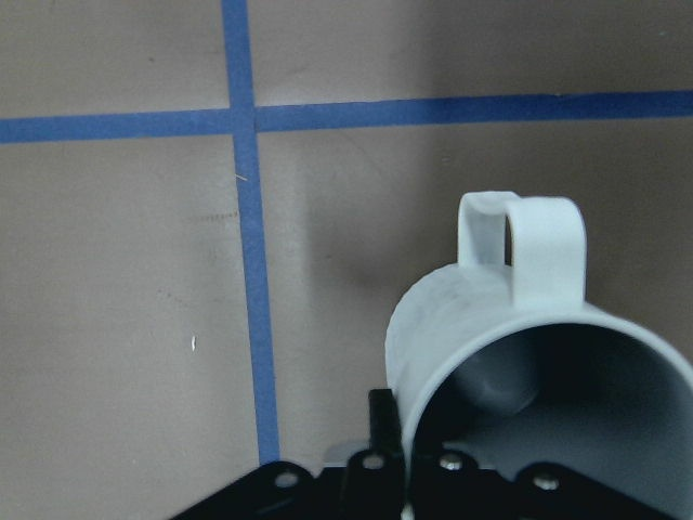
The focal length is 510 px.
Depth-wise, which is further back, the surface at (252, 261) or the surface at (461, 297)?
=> the surface at (252, 261)
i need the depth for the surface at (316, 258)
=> 21.3 cm
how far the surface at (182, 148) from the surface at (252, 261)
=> 5.3 cm
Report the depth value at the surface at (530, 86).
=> 19.4 cm
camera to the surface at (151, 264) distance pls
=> 21.6 cm
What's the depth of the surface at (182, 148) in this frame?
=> 20.3 cm
